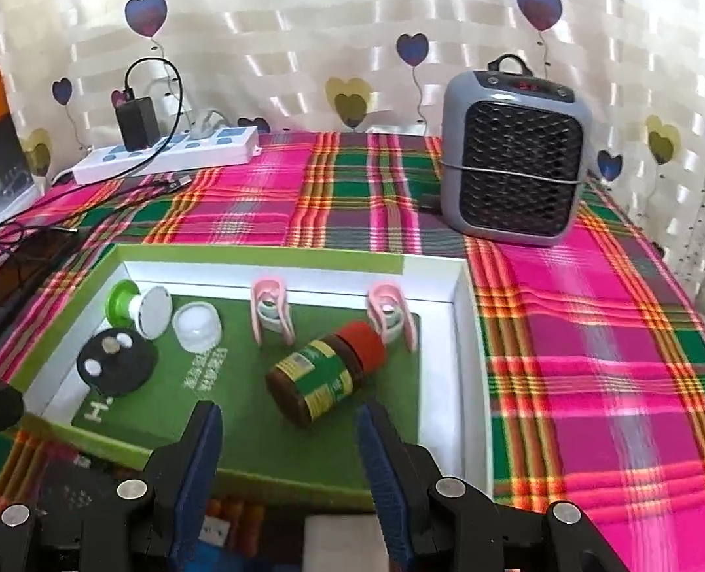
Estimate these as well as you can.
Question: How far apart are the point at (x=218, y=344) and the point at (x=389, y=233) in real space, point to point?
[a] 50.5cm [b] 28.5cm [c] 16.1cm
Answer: c

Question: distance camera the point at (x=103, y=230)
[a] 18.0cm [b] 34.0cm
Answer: b

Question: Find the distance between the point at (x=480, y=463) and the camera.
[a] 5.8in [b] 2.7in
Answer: a

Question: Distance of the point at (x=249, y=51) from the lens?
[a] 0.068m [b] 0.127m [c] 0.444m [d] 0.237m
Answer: c

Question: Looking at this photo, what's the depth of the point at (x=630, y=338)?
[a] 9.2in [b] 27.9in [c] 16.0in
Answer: a

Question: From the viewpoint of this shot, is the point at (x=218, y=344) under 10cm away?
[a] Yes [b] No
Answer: b

